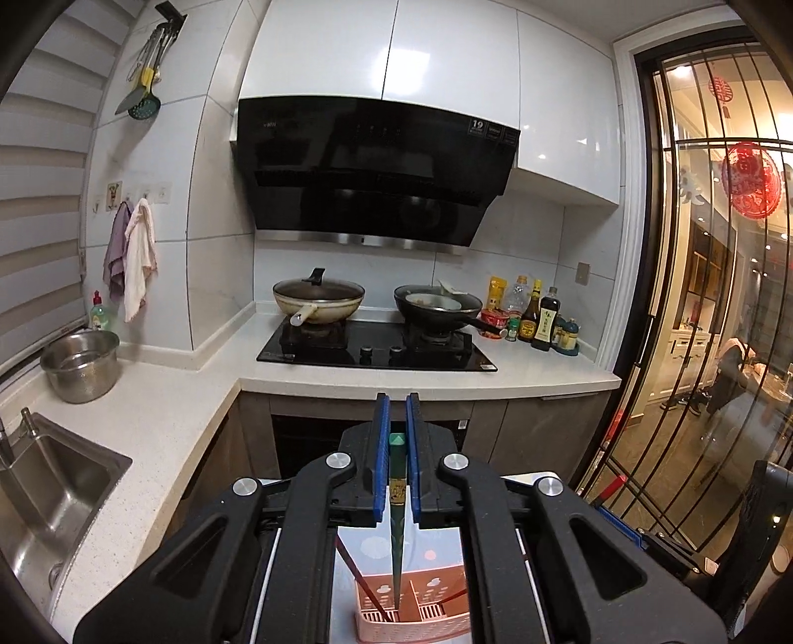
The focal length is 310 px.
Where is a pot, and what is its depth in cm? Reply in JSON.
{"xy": [315, 300], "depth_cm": 91.0}
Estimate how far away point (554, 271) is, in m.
1.412
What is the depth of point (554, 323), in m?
1.164
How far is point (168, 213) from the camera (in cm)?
58.3
